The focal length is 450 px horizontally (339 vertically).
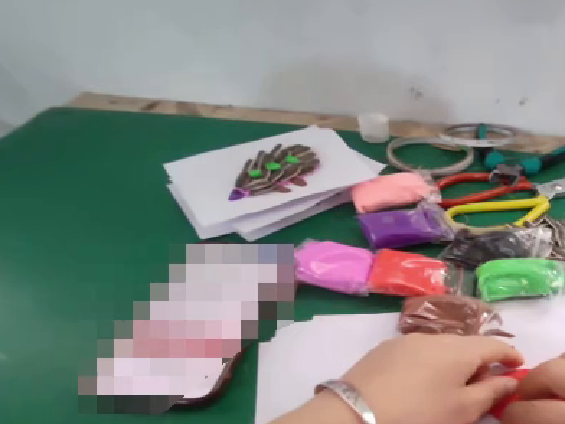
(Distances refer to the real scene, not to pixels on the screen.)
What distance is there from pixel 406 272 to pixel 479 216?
0.123m

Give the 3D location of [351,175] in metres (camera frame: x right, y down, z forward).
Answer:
(0.057, -0.045, 0.426)

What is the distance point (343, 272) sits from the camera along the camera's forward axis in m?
0.333

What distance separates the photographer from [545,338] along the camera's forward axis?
0.851 ft

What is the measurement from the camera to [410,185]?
0.418 metres

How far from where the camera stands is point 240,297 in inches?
13.98

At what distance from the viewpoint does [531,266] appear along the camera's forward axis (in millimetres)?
288

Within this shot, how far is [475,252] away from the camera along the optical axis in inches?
13.07

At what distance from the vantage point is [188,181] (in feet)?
1.486

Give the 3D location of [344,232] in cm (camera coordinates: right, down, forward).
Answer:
(4.7, 2.0, 40.2)

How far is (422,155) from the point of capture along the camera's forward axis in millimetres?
494

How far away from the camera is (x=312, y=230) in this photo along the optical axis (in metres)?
0.412

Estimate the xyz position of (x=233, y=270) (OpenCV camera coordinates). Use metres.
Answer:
(-0.035, 0.055, 0.362)
